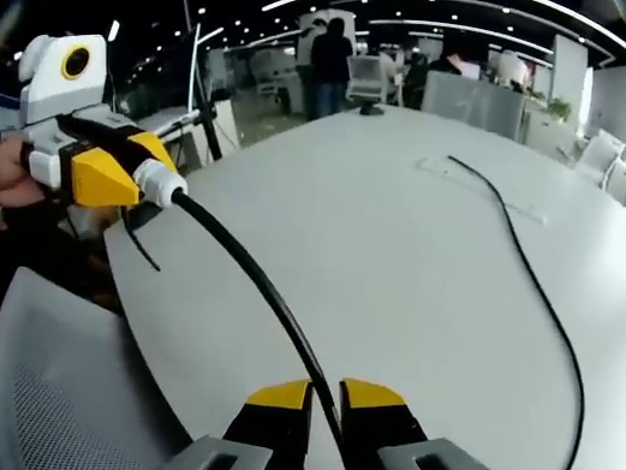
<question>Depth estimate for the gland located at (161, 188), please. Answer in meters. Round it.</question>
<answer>about 0.10 meters</answer>
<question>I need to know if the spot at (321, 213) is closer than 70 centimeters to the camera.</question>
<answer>yes</answer>
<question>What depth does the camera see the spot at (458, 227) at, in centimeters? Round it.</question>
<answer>about 34 centimeters</answer>
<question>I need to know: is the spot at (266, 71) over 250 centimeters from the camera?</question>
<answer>yes</answer>
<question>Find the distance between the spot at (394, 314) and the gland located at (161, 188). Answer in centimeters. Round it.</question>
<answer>about 24 centimeters</answer>
